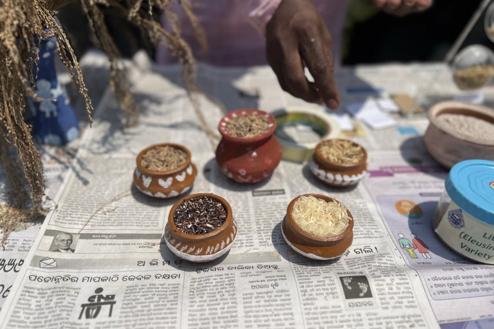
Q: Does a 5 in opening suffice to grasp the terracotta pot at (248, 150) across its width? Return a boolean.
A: true
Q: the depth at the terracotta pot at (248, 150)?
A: Depth: 51.9 cm.
